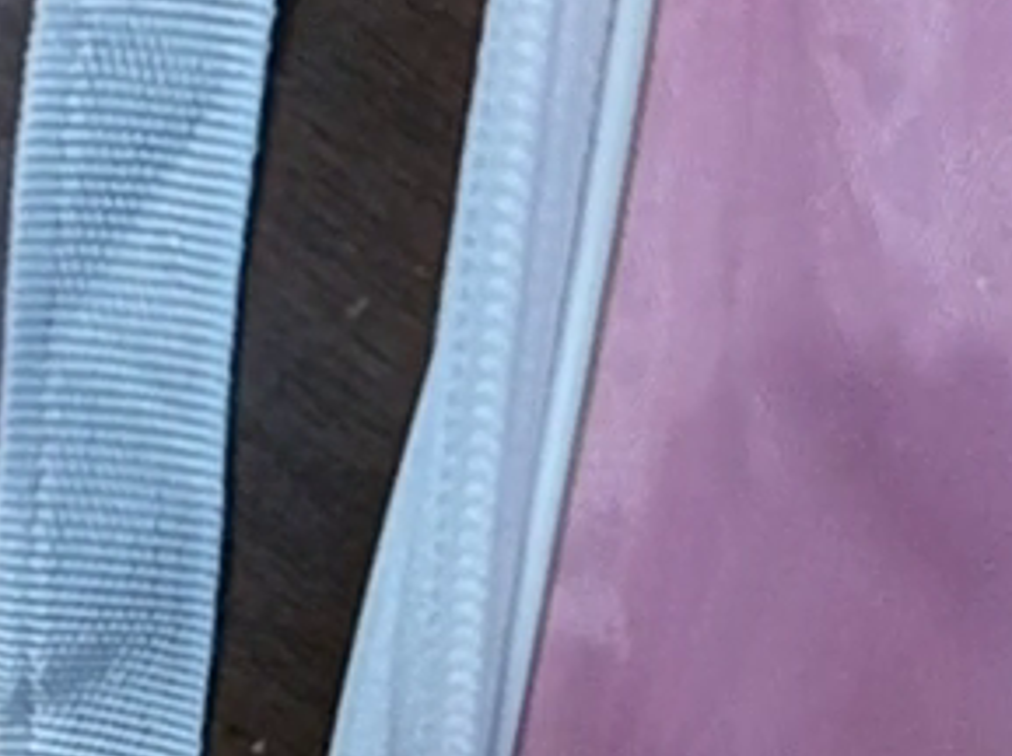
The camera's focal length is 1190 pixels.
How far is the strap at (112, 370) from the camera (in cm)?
9.5
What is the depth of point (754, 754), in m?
0.094
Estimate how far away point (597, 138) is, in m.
0.088
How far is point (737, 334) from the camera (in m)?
0.091
